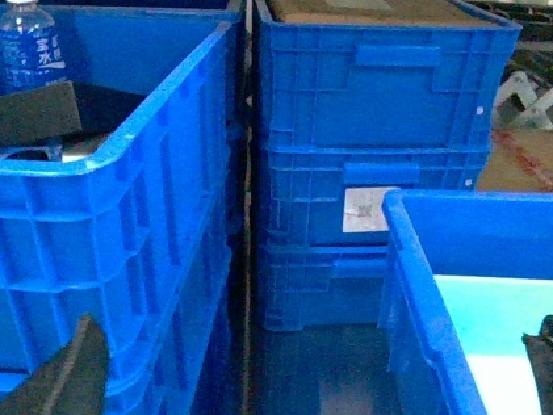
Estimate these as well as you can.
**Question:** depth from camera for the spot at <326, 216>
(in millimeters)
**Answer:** 734 mm.

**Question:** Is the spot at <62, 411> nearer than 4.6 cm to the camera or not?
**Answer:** Nope.

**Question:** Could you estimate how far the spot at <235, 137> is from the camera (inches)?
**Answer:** 28 in.

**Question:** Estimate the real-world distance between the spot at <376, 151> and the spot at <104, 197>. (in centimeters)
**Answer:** 47 cm.

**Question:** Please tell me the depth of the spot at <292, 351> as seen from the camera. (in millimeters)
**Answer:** 749 mm.

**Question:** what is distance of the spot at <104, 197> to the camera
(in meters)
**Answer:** 0.28 m.

